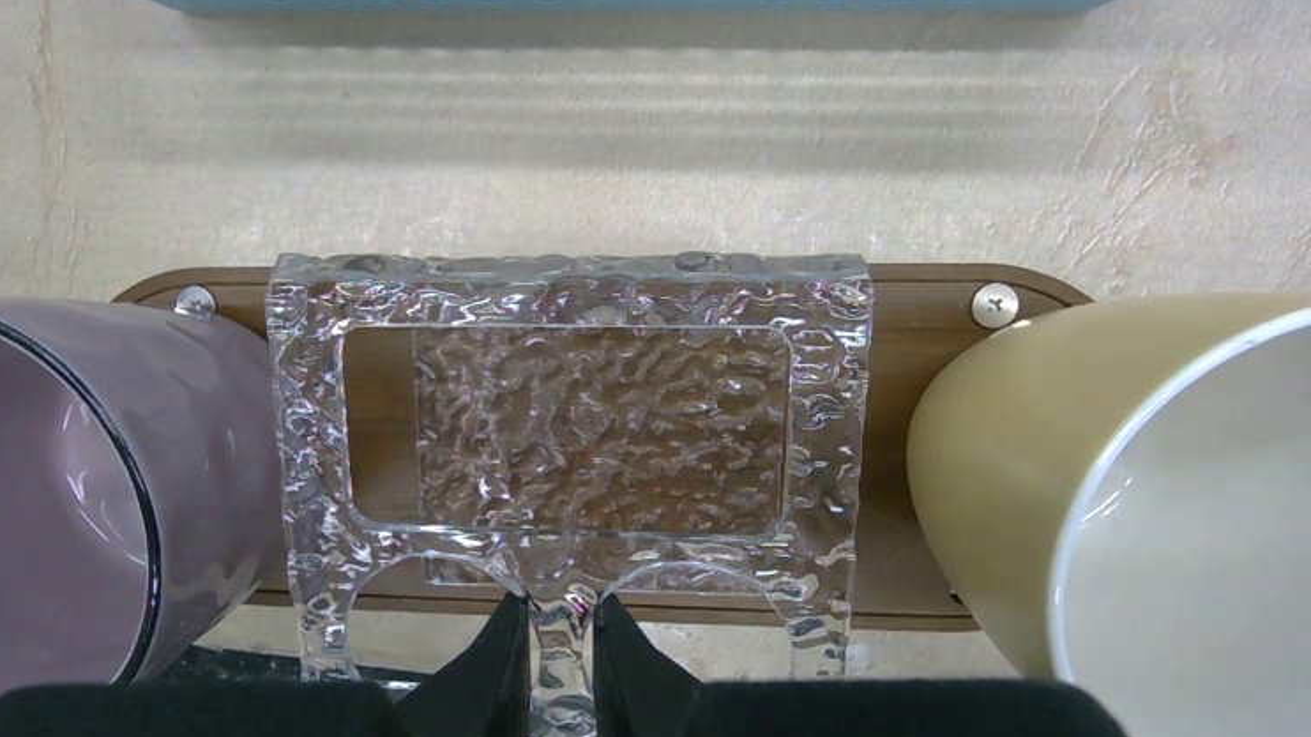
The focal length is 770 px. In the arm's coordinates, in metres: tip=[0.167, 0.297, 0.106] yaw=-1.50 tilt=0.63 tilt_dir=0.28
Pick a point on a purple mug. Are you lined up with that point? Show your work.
Purple mug: at (48, 467)
Going straight down, the gripper lands at: (563, 605)
Offset right in the image ≈ -0.152 m
Offset up in the image ≈ 0.015 m
Image right, in the arm's axes = (cos(yaw), sin(yaw)) = (cos(-1.50), sin(-1.50)) = (0.071, -0.997)
Image up, in the arm's axes = (-sin(yaw), cos(yaw)) = (0.997, 0.071)
Move = offset right * image right + offset up * image up = -0.152 * (0.071, -0.997) + 0.015 * (0.997, 0.071) = (0.004, 0.153) m
Target = tip + move = (0.167, 0.297) + (0.004, 0.153) = (0.171, 0.450) m
Distance to move = sqrt(0.004^2 + 0.153^2) = 0.153 m
Lined up (within 0.02 m)? 0.153 >= 0.02, so no
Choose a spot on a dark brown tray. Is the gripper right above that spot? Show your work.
Dark brown tray: at (928, 331)
Going straight down, the gripper lands at: (563, 605)
Offset right in the image ≈ 0.086 m
Offset up in the image ≈ 0.051 m
Image right, in the arm's axes = (cos(yaw), sin(yaw)) = (cos(-1.50), sin(-1.50)) = (0.071, -0.997)
Image up, in the arm's axes = (-sin(yaw), cos(yaw)) = (0.997, 0.071)
Move = offset right * image right + offset up * image up = 0.086 * (0.071, -0.997) + 0.051 * (0.997, 0.071) = (0.057, -0.082) m
Target = tip + move = (0.167, 0.297) + (0.057, -0.082) = (0.224, 0.215) m
Distance to move = sqrt(0.057^2 + (-0.082)^2) = 0.100 m
Lined up (within 0.02 m)? 0.100 >= 0.02, so no
